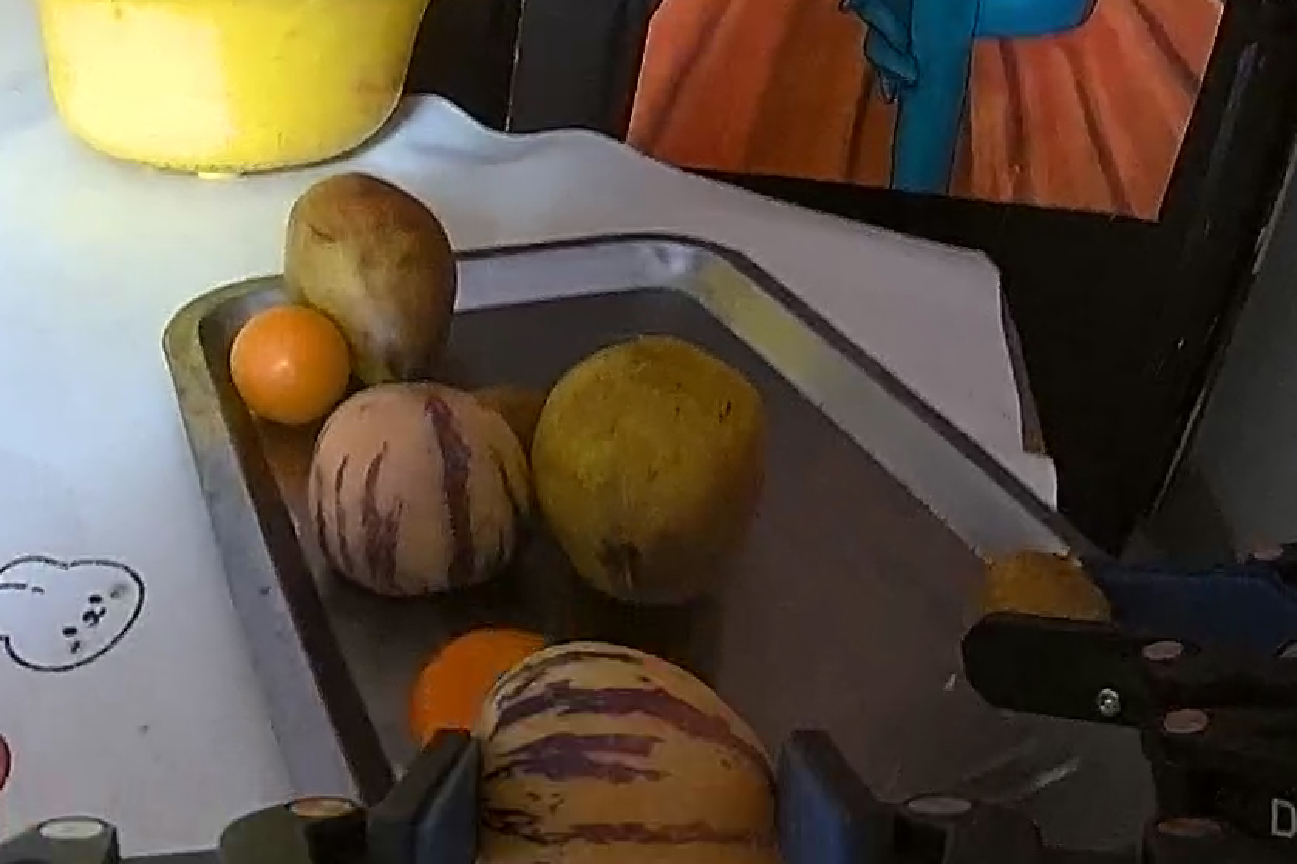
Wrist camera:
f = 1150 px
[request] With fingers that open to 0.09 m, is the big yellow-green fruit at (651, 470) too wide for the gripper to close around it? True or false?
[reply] false
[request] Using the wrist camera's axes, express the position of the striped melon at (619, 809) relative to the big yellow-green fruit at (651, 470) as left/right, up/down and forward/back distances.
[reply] left 0.006 m, down 0.045 m and back 0.097 m
